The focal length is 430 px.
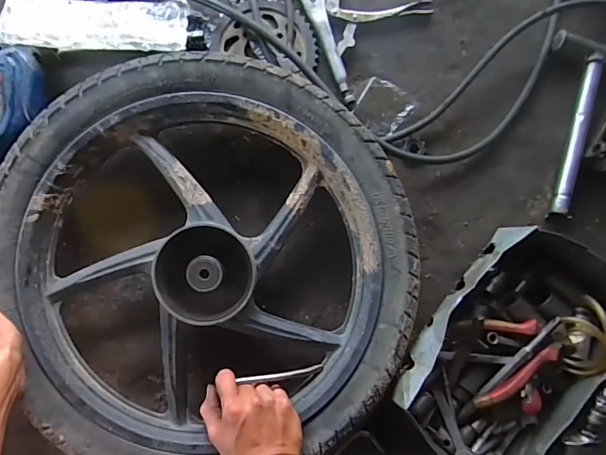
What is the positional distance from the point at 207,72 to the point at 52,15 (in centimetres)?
25.3

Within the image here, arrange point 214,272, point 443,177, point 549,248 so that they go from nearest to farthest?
point 214,272, point 549,248, point 443,177

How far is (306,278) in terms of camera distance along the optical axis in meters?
0.625

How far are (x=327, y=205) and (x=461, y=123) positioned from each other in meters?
0.243

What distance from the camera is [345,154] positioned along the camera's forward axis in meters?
0.562

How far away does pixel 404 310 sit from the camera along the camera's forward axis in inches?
21.62

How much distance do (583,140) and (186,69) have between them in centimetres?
58.1

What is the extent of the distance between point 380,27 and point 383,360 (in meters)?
0.491

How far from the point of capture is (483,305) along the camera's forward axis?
0.603m

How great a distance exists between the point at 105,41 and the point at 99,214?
0.238 metres

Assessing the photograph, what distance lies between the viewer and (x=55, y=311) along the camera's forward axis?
1.750ft

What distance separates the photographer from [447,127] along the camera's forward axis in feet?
2.182

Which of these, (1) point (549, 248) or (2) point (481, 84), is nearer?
(1) point (549, 248)

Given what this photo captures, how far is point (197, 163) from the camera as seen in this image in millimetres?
618

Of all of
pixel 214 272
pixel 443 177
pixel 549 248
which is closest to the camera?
pixel 214 272

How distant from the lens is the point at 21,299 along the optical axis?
0.512 meters

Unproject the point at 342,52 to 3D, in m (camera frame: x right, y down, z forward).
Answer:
(0.057, -0.254, 0.656)

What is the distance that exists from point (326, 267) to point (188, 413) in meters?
0.275

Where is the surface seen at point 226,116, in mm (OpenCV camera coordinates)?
(-100, -141, 569)

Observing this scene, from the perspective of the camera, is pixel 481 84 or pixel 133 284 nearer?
pixel 133 284

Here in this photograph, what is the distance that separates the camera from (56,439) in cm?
49.3

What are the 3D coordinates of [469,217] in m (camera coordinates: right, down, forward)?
(0.250, -0.013, 0.655)

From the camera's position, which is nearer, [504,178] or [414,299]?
[414,299]
